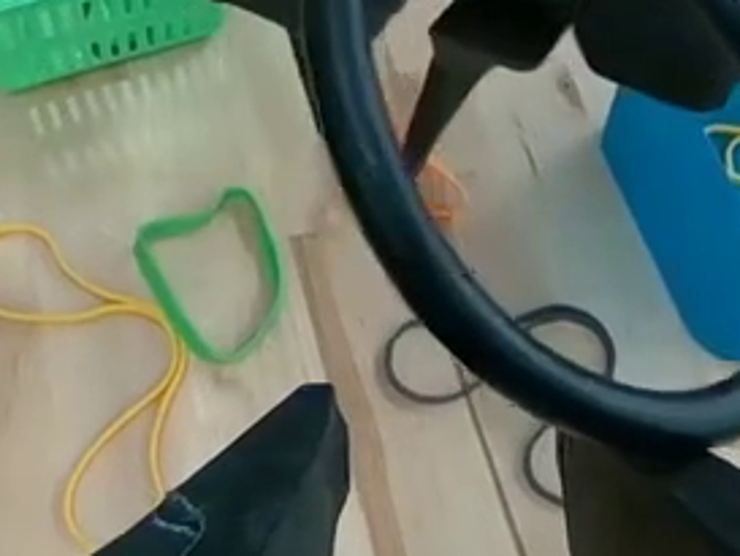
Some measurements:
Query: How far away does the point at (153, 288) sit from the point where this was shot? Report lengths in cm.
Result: I'd estimate 30.3 cm.
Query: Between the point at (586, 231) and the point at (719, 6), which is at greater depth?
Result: The point at (586, 231), by depth.
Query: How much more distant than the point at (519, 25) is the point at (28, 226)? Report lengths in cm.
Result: I'd say 8.8 cm.
